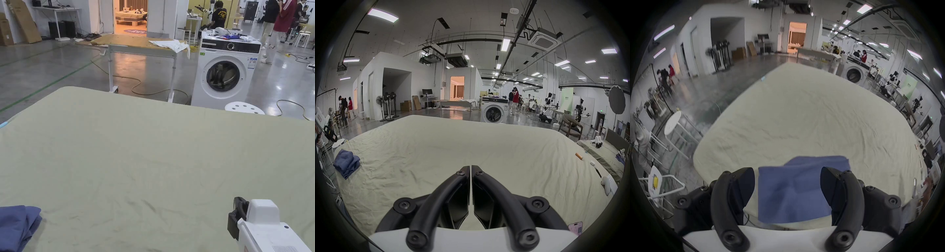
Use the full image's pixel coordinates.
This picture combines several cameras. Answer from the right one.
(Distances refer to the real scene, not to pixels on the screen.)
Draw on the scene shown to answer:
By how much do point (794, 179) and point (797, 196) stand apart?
0.155ft

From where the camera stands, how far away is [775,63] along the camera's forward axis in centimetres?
291.6

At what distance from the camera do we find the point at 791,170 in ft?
0.783

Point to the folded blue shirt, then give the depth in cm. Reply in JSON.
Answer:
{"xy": [793, 192], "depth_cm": 20.0}

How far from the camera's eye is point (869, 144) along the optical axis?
1.092 ft

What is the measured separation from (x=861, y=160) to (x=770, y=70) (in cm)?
277.5

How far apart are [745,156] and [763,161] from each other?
62mm

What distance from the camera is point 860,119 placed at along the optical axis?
43.5cm

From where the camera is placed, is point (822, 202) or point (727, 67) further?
point (727, 67)

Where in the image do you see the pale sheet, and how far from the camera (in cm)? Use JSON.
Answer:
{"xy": [801, 110], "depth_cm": 41.3}

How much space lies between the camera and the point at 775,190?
0.656 feet

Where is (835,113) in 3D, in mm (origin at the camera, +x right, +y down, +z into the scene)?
(244, -63, 432)

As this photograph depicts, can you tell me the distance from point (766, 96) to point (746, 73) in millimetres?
2360

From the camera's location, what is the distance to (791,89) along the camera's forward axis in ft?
1.718

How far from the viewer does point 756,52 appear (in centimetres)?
389.6

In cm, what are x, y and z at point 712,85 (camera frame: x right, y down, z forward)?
(-200.3, -108.0, 177.7)

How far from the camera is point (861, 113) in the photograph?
47.3cm

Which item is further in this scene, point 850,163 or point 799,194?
point 850,163

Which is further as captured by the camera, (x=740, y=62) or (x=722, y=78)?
(x=740, y=62)
